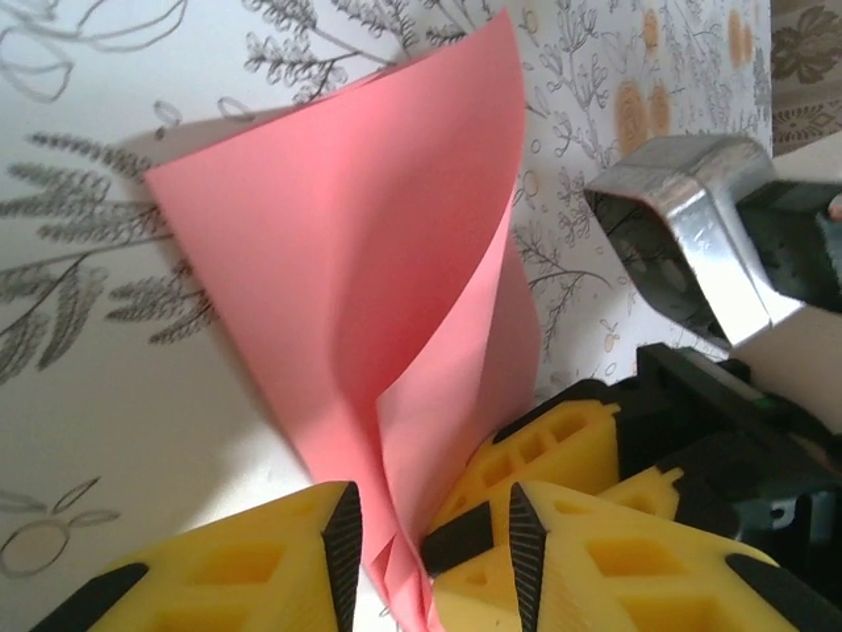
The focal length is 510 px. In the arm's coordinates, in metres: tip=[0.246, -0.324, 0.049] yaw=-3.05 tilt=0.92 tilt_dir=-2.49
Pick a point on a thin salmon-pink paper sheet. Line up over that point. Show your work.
Thin salmon-pink paper sheet: at (340, 229)
Where the gripper would land: (323, 468)
Error right in the image ~ 0.002 m
Error up in the image ~ 0.054 m
Image right, in the arm's axes = (cos(yaw), sin(yaw)) = (cos(-3.05), sin(-3.05)) = (-0.996, -0.091)
Image up, in the arm's axes = (-sin(yaw), cos(yaw)) = (0.091, -0.996)
Move = error right * image right + error up * image up = 0.002 * (-0.996, -0.091) + 0.054 * (0.091, -0.996) = (0.003, -0.054) m
New position = tip + move = (0.246, -0.324) + (0.003, -0.054) = (0.249, -0.378) m
Length of the move = sqrt(0.003**2 + (-0.054)**2) = 0.054 m
Lined up to begin with (within 0.02 m)? 0.054 >= 0.02, so no
